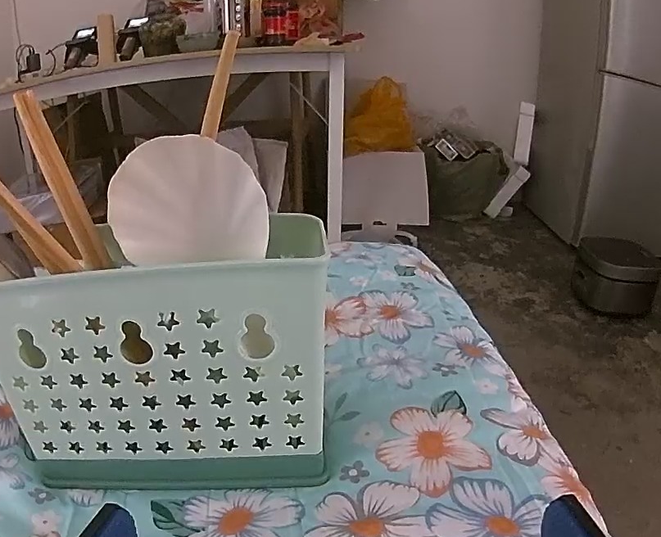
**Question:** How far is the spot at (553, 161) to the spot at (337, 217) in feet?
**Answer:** 4.3 feet

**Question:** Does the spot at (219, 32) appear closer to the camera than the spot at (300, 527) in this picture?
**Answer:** nope

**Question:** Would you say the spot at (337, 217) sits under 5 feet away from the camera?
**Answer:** yep

